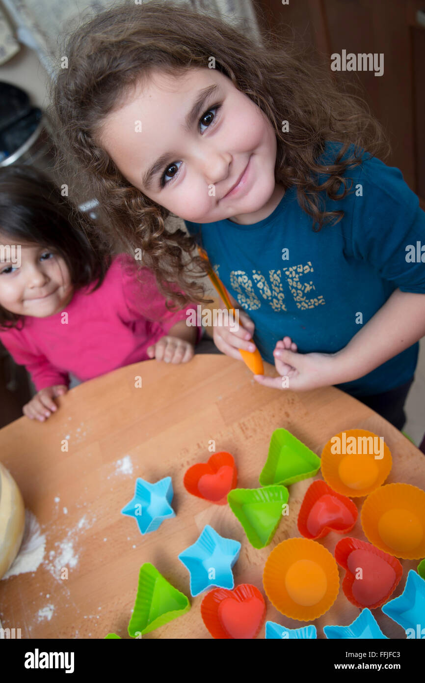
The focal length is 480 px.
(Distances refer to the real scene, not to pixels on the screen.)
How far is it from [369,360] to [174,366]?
1.08 feet

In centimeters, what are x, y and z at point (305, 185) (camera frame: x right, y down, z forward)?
(12, -21, 63)

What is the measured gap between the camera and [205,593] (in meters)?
0.58

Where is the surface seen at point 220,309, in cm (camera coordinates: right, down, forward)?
(2, -6, 90)

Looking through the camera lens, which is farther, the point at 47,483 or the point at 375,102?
the point at 375,102

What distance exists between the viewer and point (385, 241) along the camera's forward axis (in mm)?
613

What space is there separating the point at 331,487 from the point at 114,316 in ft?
2.03

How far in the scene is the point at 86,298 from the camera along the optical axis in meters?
1.03

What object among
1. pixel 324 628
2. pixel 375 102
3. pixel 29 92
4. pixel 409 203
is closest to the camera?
pixel 324 628

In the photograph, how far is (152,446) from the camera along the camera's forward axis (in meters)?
0.75

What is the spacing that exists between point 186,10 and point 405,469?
2.12 ft

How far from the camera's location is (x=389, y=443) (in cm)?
63

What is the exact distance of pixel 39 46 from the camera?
198cm

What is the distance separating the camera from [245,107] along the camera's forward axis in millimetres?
542

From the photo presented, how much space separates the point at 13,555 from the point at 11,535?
0.04 metres

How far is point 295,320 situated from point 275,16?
1205 mm

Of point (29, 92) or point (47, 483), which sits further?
point (29, 92)

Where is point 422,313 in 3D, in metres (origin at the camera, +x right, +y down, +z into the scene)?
(0.29, -0.04, 0.67)

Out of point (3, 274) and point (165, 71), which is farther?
point (3, 274)

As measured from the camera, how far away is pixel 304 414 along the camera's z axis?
0.70 meters

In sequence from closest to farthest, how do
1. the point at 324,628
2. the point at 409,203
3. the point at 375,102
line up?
1. the point at 324,628
2. the point at 409,203
3. the point at 375,102

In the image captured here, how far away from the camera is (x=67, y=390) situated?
0.90 m

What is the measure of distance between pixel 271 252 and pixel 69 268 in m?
0.44
